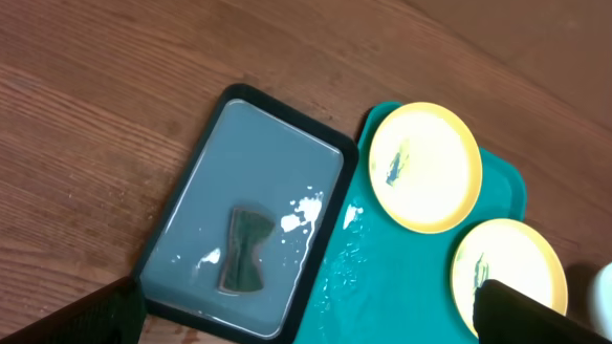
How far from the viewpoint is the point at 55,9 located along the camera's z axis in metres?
0.398

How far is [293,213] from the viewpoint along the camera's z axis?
0.432 meters

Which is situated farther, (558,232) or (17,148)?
(558,232)

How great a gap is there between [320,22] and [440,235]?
0.362m

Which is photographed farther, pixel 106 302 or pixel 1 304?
pixel 1 304

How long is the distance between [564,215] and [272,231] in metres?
0.519

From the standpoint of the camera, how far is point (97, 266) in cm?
36.2

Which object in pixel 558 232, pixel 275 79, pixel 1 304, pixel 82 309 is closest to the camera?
pixel 82 309

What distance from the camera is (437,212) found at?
0.497 m

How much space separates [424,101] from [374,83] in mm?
90

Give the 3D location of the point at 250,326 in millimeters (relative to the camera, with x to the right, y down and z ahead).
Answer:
(-63, 179, 391)

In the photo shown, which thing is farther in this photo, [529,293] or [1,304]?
[529,293]

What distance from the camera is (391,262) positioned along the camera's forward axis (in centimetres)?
46.5

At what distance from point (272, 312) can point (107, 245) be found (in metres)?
0.198

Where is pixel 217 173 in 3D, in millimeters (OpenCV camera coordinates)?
(-107, 2, 413)

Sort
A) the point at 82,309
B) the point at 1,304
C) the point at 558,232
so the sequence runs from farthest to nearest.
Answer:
the point at 558,232, the point at 1,304, the point at 82,309

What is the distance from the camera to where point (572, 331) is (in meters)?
0.064

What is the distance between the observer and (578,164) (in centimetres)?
61.9

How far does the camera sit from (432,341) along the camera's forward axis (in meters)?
0.461

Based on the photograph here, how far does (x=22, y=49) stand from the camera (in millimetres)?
380

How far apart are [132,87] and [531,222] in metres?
0.630

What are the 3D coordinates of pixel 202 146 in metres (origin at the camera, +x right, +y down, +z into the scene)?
(-0.124, -0.031, 0.413)

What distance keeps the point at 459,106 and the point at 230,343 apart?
487 mm
